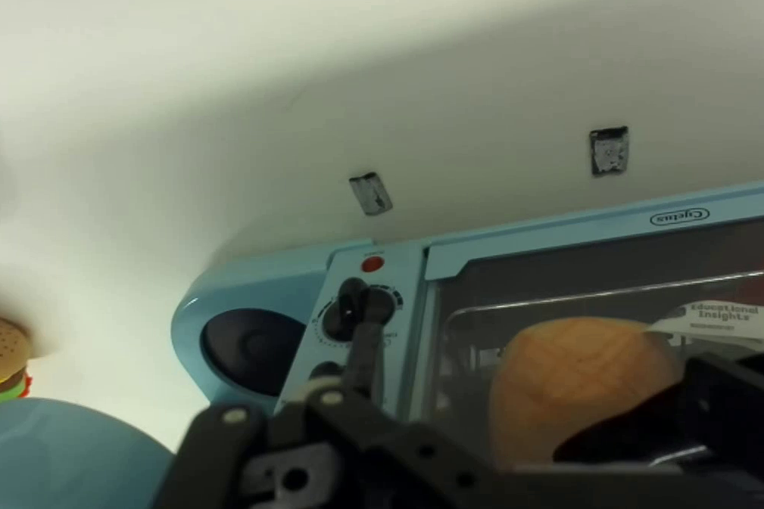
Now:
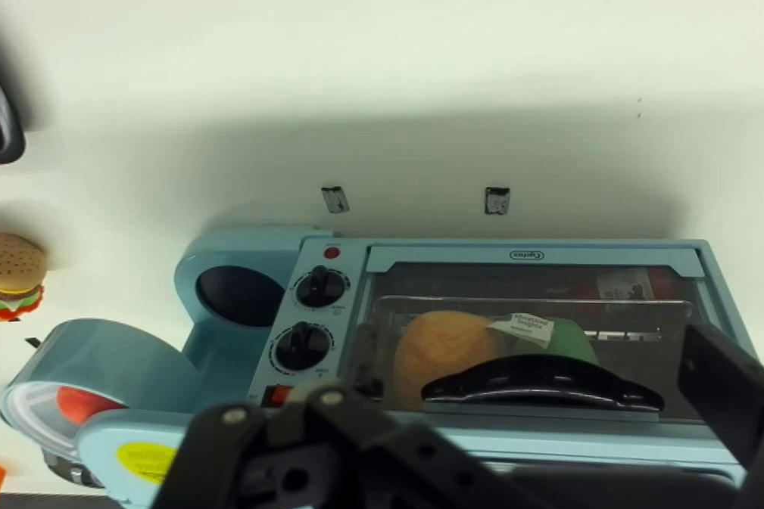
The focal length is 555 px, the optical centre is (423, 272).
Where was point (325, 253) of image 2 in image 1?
[364, 266]
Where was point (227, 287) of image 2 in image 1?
[244, 342]
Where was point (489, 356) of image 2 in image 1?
[664, 380]
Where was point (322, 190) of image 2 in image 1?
[351, 181]
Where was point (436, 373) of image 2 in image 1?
[573, 423]
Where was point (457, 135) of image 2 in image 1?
[535, 52]
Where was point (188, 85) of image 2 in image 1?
[145, 53]
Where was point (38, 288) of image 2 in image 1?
[19, 379]
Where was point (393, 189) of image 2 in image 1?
[450, 162]
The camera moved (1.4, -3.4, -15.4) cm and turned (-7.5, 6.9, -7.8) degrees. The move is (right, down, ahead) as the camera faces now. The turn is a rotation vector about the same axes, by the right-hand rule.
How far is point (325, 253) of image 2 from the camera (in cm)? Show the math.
Same point in image 1: (364, 266)
Lens distortion: small
Without the rotation = (364, 266) rotated by (7.5, -6.9, 7.8) degrees = (301, 179)
Disparity in y = 179 - 253 = -74 px
Pixels from centre = 179 - 272 = -93 px
Depth = (focal length * move down - pixels from centre * move ahead) / disparity = (555 * (-3.4) - (-93) * (-15.4)) / (-74) = (-1887 - 1432.2) / (-74) = -3319.2 / (-74) = 44.9 cm
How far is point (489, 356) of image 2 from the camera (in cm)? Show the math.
Same point in image 1: (664, 380)
Lens distortion: small
Without the rotation = (664, 380) rotated by (7.5, -6.9, 7.8) degrees = (574, 329)
Disparity in x = 574 - 489 = 85 px
Pixels from centre = 574 - 423 = 151 px
Depth = (focal length * move right - pixels from centre * move ahead) / disparity = (555 * 1.4 - 151 * (-15.4)) / 85 = (777 - (-2325.4)) / 85 = 3102.4 / 85 = 36.5 cm
